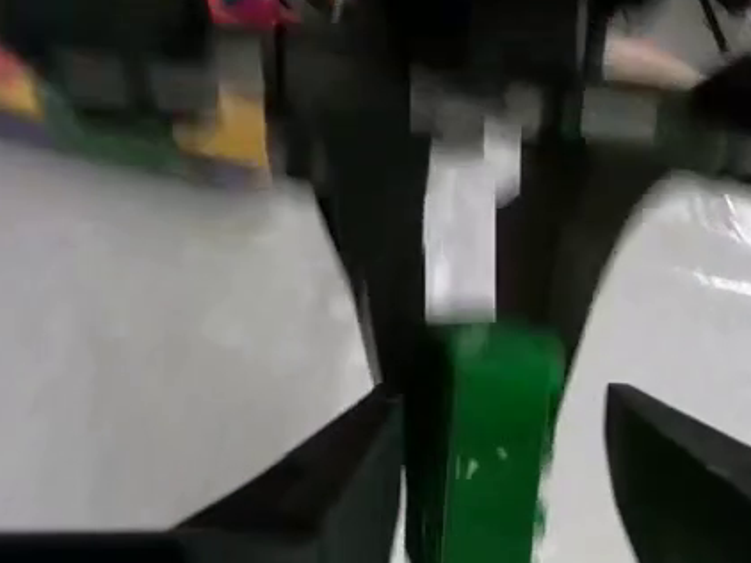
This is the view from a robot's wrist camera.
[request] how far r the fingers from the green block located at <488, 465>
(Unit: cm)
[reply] I'd put it at 1.3 centimeters.
